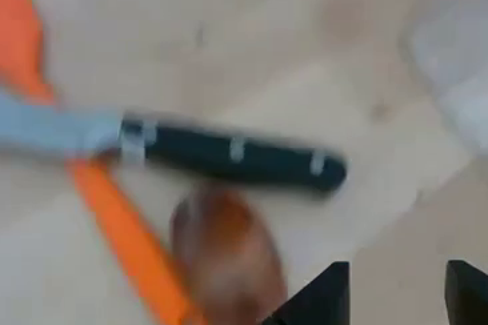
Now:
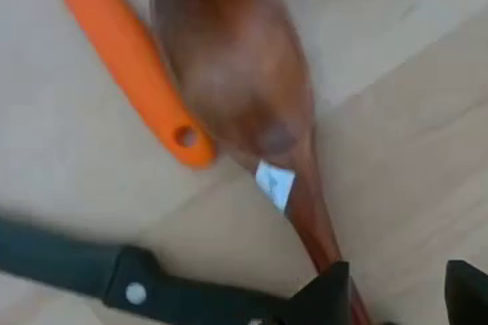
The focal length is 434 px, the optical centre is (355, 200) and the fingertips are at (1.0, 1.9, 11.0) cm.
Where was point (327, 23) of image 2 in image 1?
[292, 231]
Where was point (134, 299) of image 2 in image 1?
out of view
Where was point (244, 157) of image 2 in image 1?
out of view
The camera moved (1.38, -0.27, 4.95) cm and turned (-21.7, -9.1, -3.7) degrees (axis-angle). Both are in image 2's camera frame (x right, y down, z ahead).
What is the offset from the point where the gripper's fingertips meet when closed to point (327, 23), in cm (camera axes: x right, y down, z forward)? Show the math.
Same point in image 1: (292, 231)
Lens distortion: small
With the camera's turn undone = (292, 231) rotated by (21.7, 9.1, 3.7) degrees = (364, 60)
Shift in x = 364 - 327 = 37 px
Pixels from centre = 364 - 355 = 9 px
Depth = (focal length * move right - pixels from centre * move ahead) / shift = (434 * 1.38 - 9 * 4.95) / 37 = (598.92 - 44.55) / 37 = 554.37 / 37 = 15.0 cm
Right of the camera = (x - centre x) * depth / focal length = (327 - 355) * 15.0 / 434 = -1.0 cm
Down from the camera = (y - centre y) * depth / focal length = (23 - 200) * 15.0 / 434 = -6.1 cm
From the fingertips = (right, down, depth) - fingertips = (-1.0, -6.1, 15.0) - (1.0, 1.9, 11.0) = (-2.0, -8.0, 4.0) cm
Would closing now pinch that exact spot? no
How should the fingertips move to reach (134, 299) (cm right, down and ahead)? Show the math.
Same point in image 1: out of view, so can't triangulate
Estimated depth ~ 13.6 cm
Right of the camera = (x - centre x) * depth / focal length = (134 - 355) * 13.6 / 434 = -6.9 cm
Down from the camera = (y - centre y) * depth / focal length = (299 - 200) * 13.6 / 434 = 3.1 cm
From the fingertips = (right, down, depth) - fingertips = (-6.9, 3.1, 13.6) - (1.0, 1.9, 11.0) = (-7.9, 1.2, 2.6) cm
Would closing now pinch that exact spot? no
